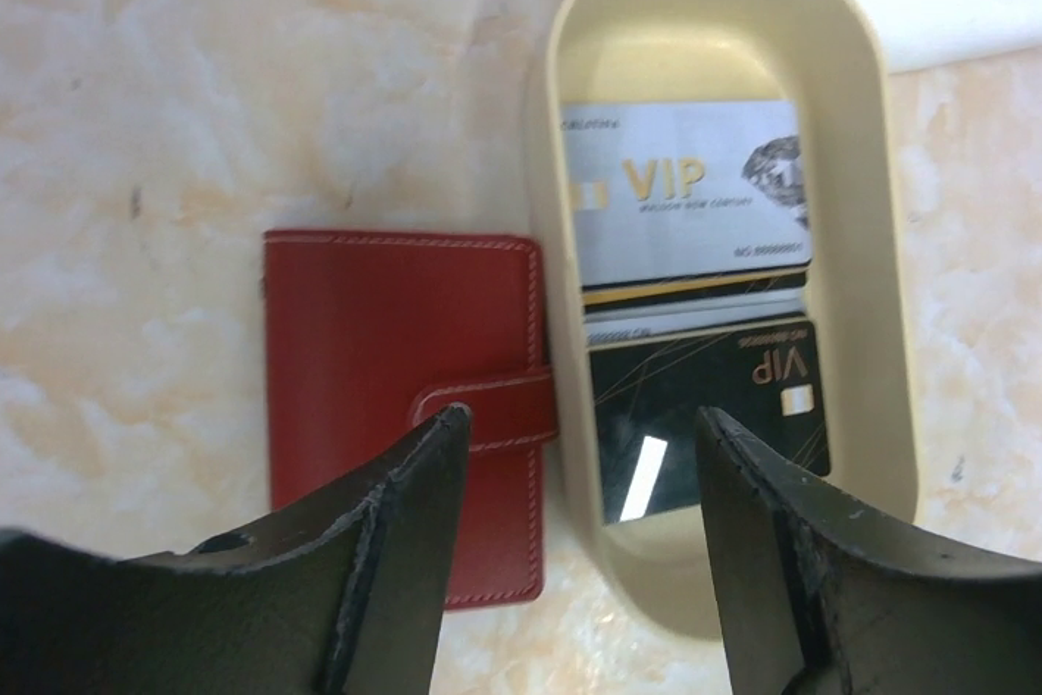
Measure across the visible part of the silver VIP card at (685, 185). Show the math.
True size ≈ 5.5 cm
Edges: (678, 103), (694, 276)
Apparent size = sqrt((694 - 678)^2 + (276 - 103)^2) = 174 px
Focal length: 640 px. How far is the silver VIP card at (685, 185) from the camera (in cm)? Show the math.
Distance from the camera = focal length * true size / apparent size = 640 * 5.5 / 174 = 20.2 cm
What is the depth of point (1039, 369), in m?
0.251
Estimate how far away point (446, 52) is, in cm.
19.4
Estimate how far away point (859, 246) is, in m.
0.199
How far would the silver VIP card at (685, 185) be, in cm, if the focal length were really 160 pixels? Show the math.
Distance from the camera = focal length * true size / apparent size = 160 * 5.5 / 174 = 5.1 cm
